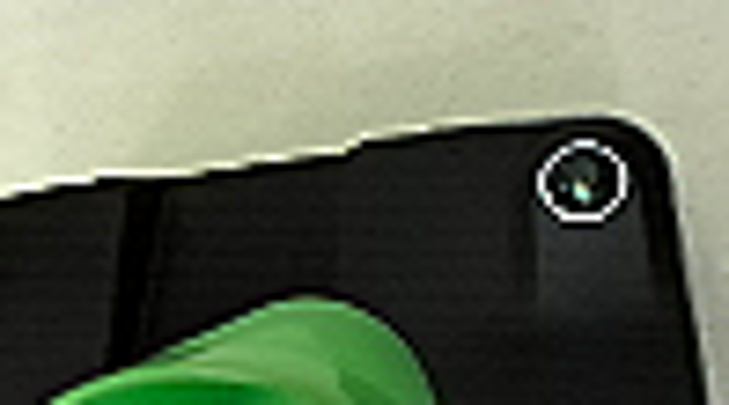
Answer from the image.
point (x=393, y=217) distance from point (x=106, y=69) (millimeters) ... 675
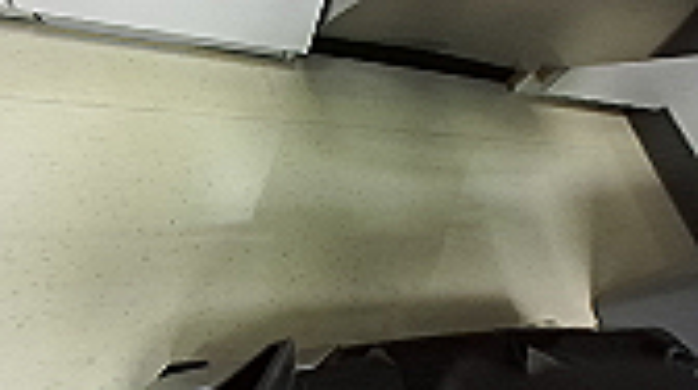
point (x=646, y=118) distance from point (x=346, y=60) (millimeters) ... 1020
